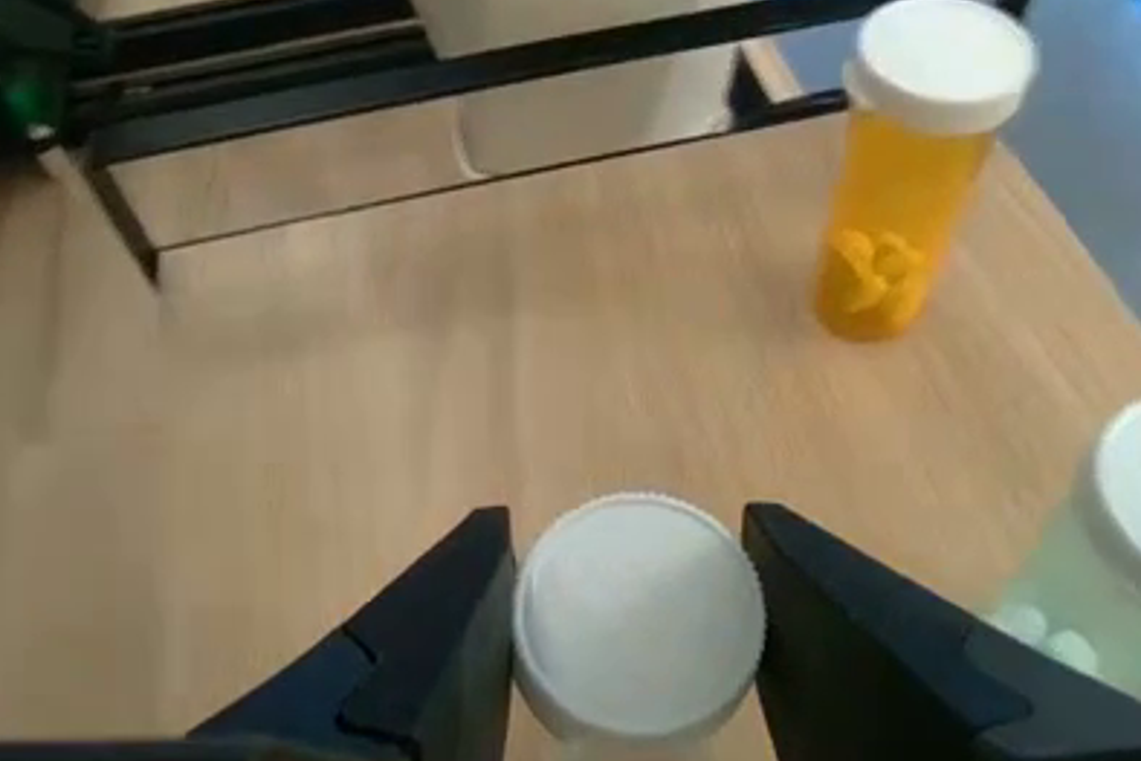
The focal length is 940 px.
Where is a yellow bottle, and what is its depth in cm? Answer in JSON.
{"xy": [942, 67], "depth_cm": 14.3}
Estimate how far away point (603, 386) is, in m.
0.183
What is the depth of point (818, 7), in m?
0.195
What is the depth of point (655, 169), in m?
0.218
